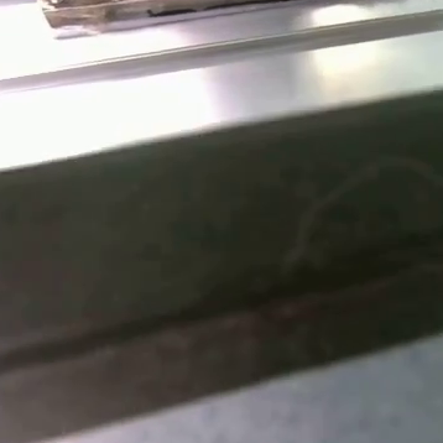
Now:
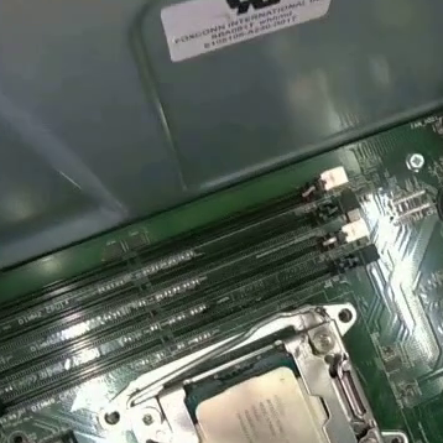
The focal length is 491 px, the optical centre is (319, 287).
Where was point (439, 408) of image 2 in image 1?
out of view
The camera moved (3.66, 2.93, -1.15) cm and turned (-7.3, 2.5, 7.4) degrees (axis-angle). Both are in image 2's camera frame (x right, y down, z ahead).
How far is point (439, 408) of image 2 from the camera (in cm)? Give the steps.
In image 1: out of view, so can't triangulate
Depth ~ 20.4 cm
